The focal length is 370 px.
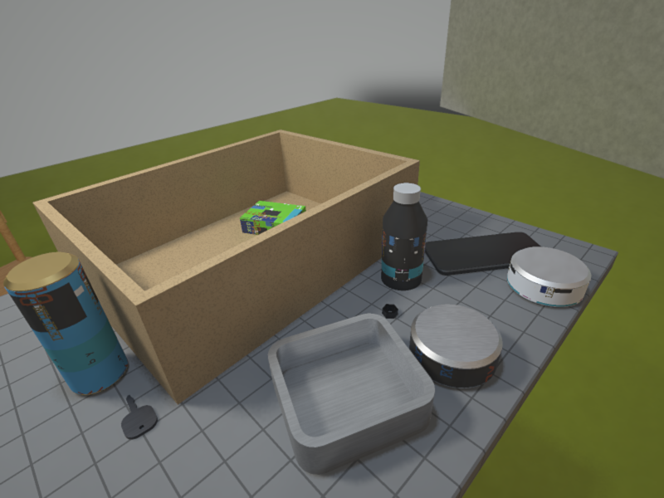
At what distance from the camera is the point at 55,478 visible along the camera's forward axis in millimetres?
294

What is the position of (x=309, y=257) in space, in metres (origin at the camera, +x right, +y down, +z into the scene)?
(-0.025, 0.010, 0.415)

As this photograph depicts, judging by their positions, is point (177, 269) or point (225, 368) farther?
point (177, 269)

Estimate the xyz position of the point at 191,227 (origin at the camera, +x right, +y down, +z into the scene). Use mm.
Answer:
(-233, -35, 619)

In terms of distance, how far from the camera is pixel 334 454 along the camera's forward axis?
0.916ft

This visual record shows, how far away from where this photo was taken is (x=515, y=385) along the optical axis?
347mm

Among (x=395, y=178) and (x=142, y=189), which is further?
(x=142, y=189)

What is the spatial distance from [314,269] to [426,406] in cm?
19.3

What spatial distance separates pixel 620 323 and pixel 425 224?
1.716m

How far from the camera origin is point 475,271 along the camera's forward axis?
0.495 metres

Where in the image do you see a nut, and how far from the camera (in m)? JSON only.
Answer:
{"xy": [388, 309], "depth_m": 0.439}

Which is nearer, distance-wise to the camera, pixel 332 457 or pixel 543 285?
pixel 332 457

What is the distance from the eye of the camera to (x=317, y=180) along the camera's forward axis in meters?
0.671

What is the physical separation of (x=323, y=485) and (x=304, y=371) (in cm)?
10.7

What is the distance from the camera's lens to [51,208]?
17.37 inches

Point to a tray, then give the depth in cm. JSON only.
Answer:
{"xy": [349, 391], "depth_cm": 34.6}

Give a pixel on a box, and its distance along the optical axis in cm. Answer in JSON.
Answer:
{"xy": [268, 216], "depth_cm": 59.5}

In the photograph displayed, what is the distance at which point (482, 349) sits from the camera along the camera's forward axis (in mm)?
340

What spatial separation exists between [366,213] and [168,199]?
31.4cm

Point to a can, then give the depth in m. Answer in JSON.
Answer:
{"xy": [456, 345], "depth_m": 0.345}

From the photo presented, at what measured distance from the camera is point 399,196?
0.419 m
